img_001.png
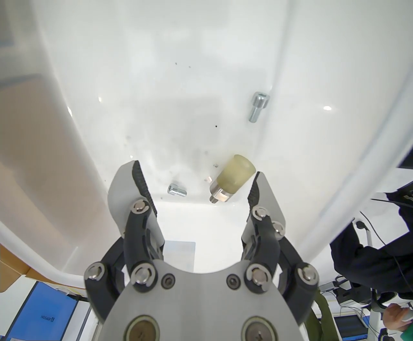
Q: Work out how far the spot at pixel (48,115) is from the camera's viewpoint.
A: 11.9 cm
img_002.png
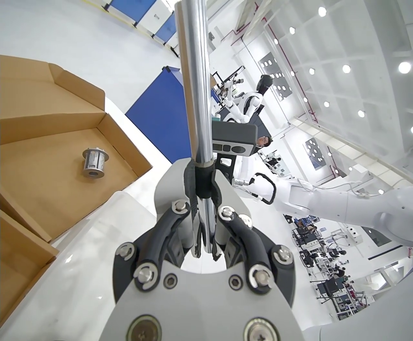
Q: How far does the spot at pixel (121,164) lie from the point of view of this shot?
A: 47.3 cm
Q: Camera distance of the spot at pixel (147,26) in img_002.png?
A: 398.6 cm
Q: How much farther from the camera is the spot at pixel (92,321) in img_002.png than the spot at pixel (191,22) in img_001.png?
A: 13.8 cm
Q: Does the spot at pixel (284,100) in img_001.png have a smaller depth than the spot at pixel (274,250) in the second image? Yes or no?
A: no
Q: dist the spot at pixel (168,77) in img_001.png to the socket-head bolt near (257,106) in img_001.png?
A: 7.3 cm
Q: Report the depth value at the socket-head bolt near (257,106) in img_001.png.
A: 12.3 cm
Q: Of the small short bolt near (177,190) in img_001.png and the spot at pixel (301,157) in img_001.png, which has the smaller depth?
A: the spot at pixel (301,157) in img_001.png
